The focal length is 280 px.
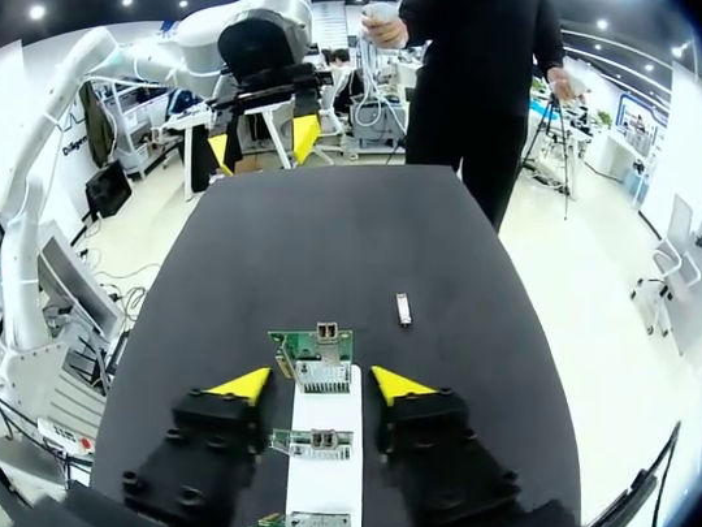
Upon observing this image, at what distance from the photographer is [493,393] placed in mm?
283

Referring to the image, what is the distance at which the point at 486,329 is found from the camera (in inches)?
13.73

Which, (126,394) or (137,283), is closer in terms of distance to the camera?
(126,394)

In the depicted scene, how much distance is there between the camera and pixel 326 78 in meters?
0.23

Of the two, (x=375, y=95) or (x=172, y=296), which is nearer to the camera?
(x=172, y=296)

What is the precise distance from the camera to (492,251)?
0.46 m

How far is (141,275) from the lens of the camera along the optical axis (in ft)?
5.03

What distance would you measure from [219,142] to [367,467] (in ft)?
1.18

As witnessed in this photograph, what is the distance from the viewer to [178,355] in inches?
13.00

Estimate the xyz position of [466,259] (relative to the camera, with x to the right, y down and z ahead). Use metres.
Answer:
(0.198, -0.008, 0.445)

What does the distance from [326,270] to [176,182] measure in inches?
114.01

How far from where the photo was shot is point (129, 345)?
0.34 m

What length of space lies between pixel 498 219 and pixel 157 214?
262.4cm

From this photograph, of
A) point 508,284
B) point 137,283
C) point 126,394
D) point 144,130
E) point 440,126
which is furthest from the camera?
point 144,130

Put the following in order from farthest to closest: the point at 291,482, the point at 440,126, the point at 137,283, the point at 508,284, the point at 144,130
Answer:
the point at 144,130 → the point at 137,283 → the point at 440,126 → the point at 508,284 → the point at 291,482

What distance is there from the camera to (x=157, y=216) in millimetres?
2034

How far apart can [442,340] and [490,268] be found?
0.563ft

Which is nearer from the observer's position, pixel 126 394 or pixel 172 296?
pixel 126 394

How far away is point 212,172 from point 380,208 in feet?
7.10

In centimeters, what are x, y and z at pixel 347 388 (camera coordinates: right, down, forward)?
(-0.2, 13.3, 27.2)

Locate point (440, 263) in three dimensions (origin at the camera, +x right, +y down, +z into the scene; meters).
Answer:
(0.148, -0.001, 0.441)

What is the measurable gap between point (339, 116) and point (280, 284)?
101.57 inches

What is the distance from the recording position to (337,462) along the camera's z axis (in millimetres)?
239
